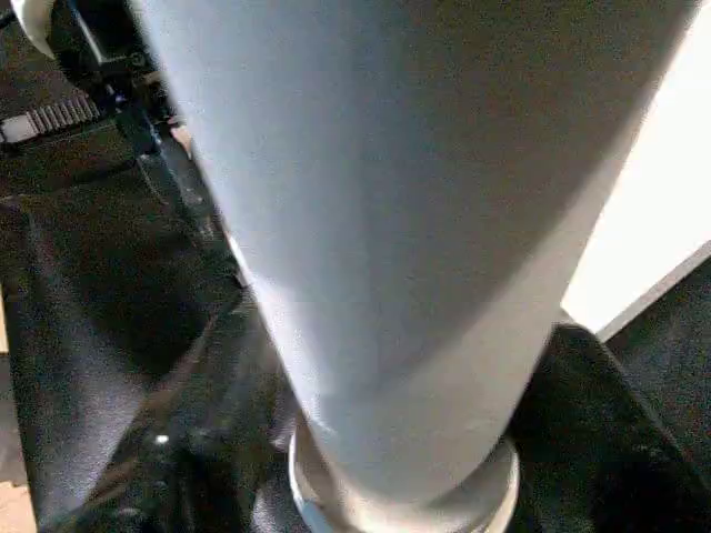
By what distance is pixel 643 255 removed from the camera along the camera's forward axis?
0.198 metres

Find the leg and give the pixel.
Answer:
(411,222)
